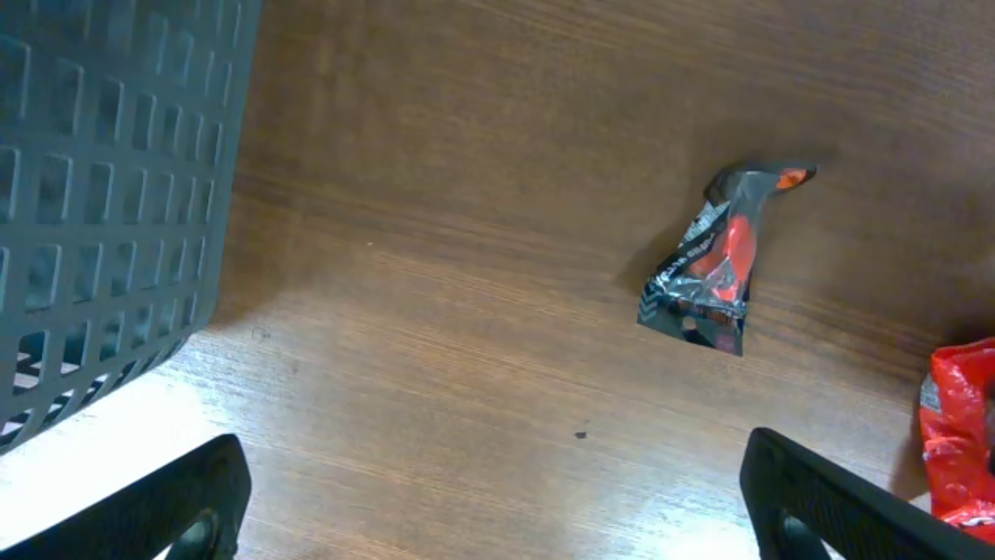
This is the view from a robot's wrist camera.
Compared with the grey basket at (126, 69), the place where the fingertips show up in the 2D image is lower.
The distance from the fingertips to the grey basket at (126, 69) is 24.8 centimeters.
